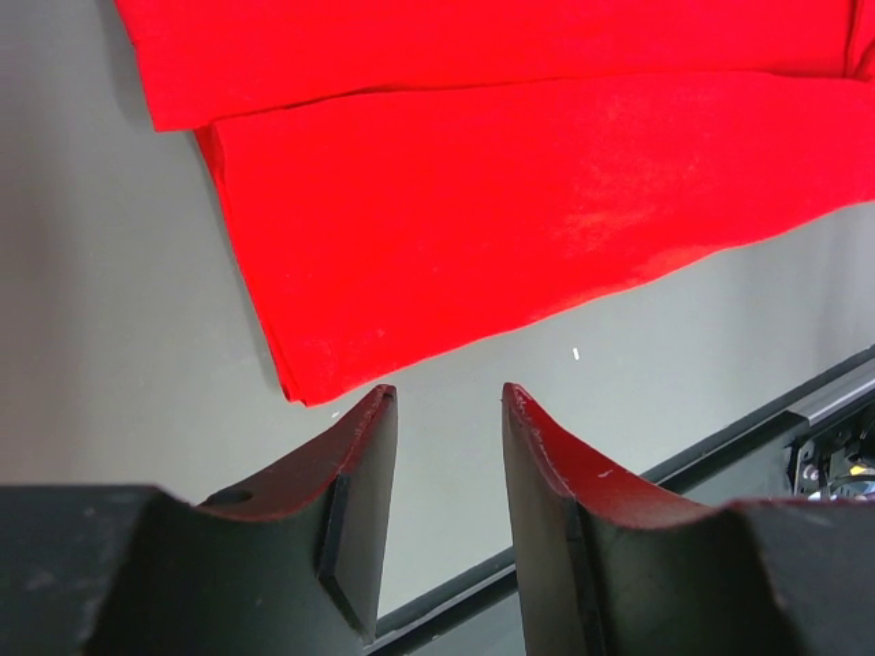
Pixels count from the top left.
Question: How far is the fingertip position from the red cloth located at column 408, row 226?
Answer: 4.4 inches away.

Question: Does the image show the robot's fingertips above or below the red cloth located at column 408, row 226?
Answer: The robot's fingertips appear below the red cloth located at column 408, row 226 in the image.

